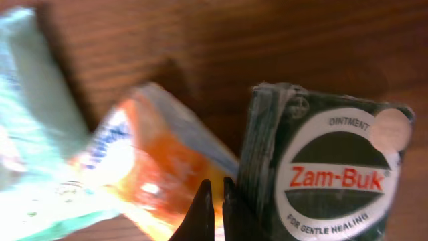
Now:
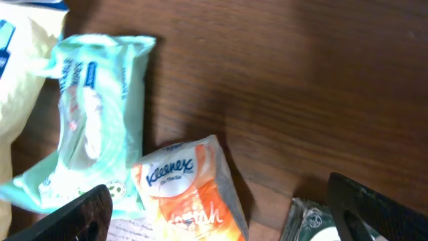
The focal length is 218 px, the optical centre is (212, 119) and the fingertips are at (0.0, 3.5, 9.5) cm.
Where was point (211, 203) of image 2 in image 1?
[174, 160]
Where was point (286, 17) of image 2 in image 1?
out of view
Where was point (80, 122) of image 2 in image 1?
out of view
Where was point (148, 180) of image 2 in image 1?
[91, 168]
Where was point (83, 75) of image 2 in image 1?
out of view
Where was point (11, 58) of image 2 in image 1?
out of view
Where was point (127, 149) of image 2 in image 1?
[59, 145]
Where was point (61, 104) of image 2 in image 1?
out of view
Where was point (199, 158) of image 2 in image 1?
[131, 115]
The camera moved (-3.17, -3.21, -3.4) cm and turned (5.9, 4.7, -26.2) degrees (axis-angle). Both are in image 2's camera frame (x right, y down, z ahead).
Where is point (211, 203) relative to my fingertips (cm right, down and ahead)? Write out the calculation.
Same point in image 1: (174, 160)
Lens distortion: small
Corrected for the turn = (174, 160) rotated by (-5.9, -4.7, 26.2) degrees = (135, 158)
Disparity in x = 135 - 211 = -76 px
Pixels from centre = 135 - 212 = -77 px
Depth = (focal length * move right - pixels from centre * move ahead) / disparity = (218 * (-3.17) - (-77) * (-3.4)) / (-76) = (-691.06 - 261.8) / (-76) = -952.86 / (-76) = 12.5 cm
Right of the camera = (x - centre x) * depth / focal length = (211 - 212) * 12.5 / 218 = -0.1 cm
Down from the camera = (y - centre y) * depth / focal length = (203 - 119) * 12.5 / 218 = 4.8 cm
From the fingertips = (right, down, depth) - fingertips = (-0.1, 4.8, 12.5) - (0.0, 3.5, 9.5) = (-0.1, 1.3, 3.0) cm
Between the fingers? no
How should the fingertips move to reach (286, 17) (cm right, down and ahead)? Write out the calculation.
Same point in image 1: out of view, so can't triangulate
Depth by eye ≈ 15.6 cm
Right of the camera = (x - centre x) * depth / focal length = (286 - 212) * 15.6 / 218 = 5.3 cm
Down from the camera = (y - centre y) * depth / focal length = (17 - 119) * 15.6 / 218 = -7.3 cm
From the fingertips = (right, down, depth) - fingertips = (5.3, -7.3, 15.6) - (0.0, 3.5, 9.5) = (5.3, -10.8, 6.1) cm
Between the fingers? no
